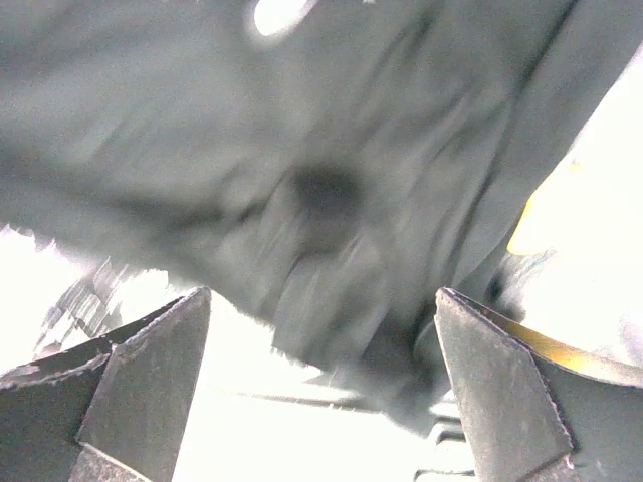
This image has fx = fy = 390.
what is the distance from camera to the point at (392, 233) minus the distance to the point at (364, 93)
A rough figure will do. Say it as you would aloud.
Four centimetres.
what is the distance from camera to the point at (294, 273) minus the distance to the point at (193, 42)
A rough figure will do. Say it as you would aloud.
Seven centimetres.
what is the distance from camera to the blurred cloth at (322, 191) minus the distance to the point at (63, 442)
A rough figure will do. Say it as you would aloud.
Twenty centimetres.
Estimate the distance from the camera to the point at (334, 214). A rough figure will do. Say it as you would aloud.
Twenty-seven centimetres.
